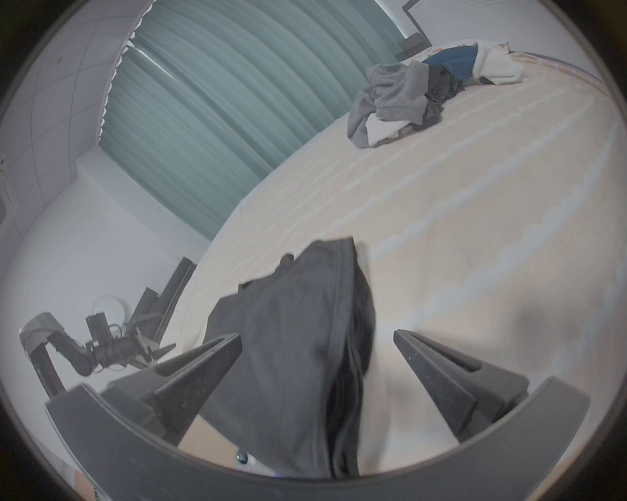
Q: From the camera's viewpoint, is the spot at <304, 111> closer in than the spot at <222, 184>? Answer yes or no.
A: yes
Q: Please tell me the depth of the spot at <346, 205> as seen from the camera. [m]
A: 0.246
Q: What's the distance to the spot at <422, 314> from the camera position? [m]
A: 0.102
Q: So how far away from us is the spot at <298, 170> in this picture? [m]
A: 0.616
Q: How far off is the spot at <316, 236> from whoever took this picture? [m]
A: 0.252
